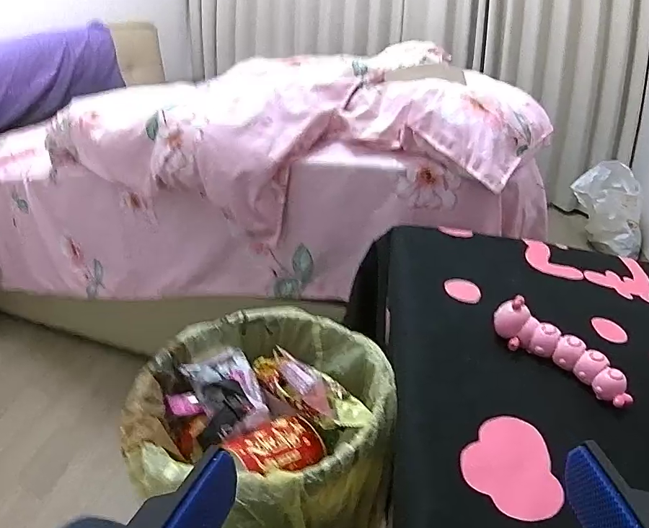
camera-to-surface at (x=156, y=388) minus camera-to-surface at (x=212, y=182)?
-0.346 meters
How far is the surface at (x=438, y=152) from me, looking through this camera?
0.637 meters
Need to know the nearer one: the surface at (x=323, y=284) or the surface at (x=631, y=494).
the surface at (x=631, y=494)
